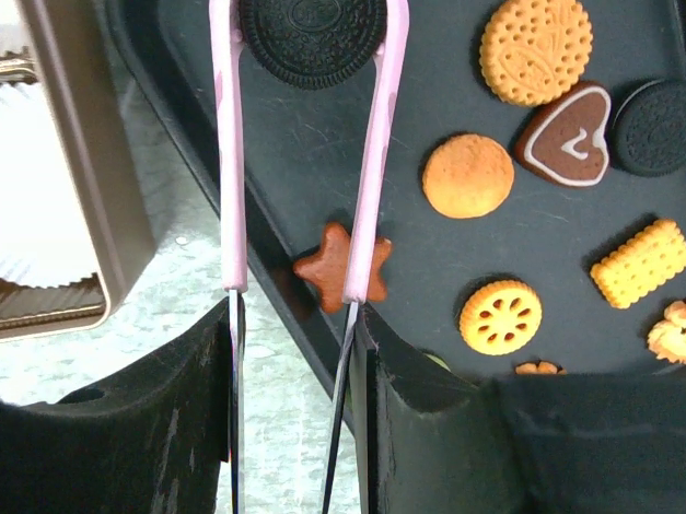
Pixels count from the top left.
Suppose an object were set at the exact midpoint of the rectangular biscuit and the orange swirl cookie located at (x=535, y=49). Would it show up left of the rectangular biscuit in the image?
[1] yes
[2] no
[1]
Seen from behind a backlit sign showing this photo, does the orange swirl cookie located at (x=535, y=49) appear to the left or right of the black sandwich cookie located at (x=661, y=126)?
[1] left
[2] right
[2]
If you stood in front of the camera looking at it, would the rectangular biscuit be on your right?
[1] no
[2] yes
[1]
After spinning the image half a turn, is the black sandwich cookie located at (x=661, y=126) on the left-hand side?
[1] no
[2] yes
[2]
